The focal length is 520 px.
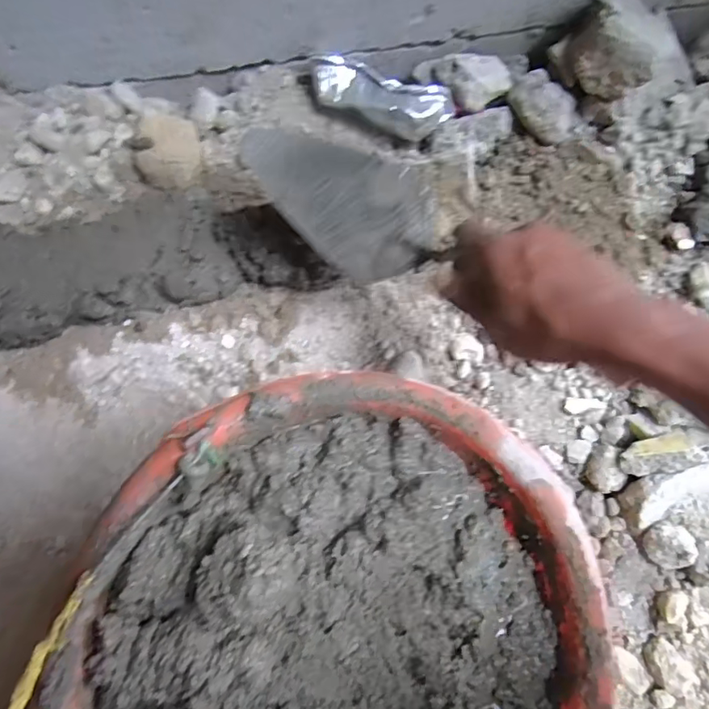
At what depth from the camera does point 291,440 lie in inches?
12.40

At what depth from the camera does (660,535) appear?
44.7 centimetres

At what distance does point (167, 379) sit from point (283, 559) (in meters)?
0.260

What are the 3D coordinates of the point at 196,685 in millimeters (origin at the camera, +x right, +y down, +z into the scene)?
(-78, 165, 258)

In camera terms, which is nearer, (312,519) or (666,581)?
(312,519)

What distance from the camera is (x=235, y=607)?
0.257 metres

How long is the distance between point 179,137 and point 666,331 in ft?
1.468

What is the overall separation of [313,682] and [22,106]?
58.5 cm

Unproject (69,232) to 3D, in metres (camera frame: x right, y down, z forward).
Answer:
(-0.267, -0.114, 0.485)

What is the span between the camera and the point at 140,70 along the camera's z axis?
1.667 ft

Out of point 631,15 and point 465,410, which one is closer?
point 465,410

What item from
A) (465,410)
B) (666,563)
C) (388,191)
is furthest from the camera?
(666,563)

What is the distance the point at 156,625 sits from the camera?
0.893ft

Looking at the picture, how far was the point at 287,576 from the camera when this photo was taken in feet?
0.883

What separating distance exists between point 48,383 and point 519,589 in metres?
0.431

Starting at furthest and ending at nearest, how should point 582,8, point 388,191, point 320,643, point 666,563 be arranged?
point 582,8 → point 666,563 → point 388,191 → point 320,643

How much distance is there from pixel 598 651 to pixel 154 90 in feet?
1.979

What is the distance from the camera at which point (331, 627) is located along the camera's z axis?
0.281 metres

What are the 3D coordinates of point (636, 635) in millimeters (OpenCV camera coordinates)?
(249, 248, 457)

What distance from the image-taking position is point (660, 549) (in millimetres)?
447

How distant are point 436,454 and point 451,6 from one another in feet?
1.445

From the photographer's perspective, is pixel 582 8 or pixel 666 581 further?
pixel 582 8

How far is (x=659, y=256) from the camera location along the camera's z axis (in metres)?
0.516
